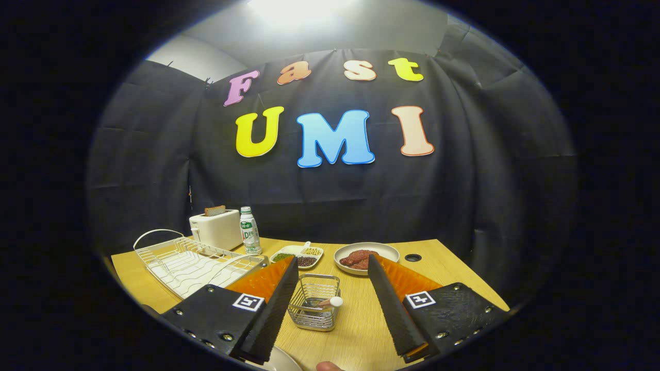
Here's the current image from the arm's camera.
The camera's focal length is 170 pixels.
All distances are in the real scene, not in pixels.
Input: Please give distance of the spot at [319, 183] from the spot at [317, 282]. A rough figure will do. Use a full sentence.
Output: The spot at [319, 183] and the spot at [317, 282] sit about 488 millimeters from each other.
Input: Checking: how far is the spot at [230, 103] from my camera right now? A rough figure will do. Use a full sentence.
Output: The spot at [230, 103] has a depth from the camera of 803 millimeters.
Input: Which lies at the greater depth: the spot at [254, 143] or the spot at [221, 288]? Use a full sentence.
Output: In terms of distance to the camera, between the spot at [254, 143] and the spot at [221, 288] the larger belongs to the spot at [254, 143].
